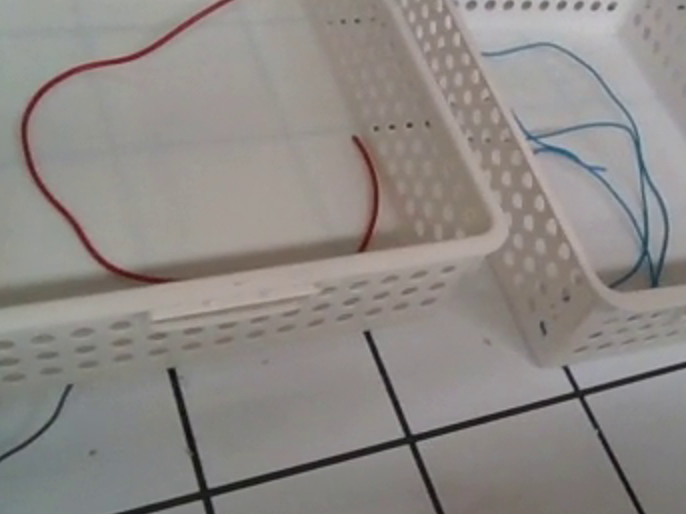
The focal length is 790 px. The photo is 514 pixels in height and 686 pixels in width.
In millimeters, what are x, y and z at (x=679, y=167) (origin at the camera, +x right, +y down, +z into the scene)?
(228, -61, 530)

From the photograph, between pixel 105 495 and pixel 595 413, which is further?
pixel 595 413

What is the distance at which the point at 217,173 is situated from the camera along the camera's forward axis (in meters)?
0.448

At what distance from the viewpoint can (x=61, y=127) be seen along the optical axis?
44.6 centimetres

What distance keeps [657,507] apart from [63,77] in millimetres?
397

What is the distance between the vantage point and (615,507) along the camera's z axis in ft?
1.219

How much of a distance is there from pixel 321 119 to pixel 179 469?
0.769 ft

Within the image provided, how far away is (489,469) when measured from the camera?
37.1cm

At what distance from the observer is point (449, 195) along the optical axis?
39.3 centimetres

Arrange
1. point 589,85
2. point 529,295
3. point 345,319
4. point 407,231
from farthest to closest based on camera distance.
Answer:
point 589,85 → point 407,231 → point 529,295 → point 345,319

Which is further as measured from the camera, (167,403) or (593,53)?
(593,53)

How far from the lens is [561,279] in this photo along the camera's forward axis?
375 mm

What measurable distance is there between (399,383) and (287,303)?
80 millimetres

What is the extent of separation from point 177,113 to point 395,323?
0.586ft

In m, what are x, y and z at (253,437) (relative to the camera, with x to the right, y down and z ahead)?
(-0.041, 0.083, 0.360)

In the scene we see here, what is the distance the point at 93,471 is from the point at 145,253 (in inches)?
4.57

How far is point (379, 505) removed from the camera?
0.351 meters

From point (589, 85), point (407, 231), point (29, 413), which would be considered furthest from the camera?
point (589, 85)

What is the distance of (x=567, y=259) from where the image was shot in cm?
36.7

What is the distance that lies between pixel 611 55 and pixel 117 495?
46.3cm

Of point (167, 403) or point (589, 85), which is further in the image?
point (589, 85)

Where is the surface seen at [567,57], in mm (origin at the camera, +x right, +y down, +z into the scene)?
(162, -143, 573)

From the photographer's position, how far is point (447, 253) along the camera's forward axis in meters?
0.344
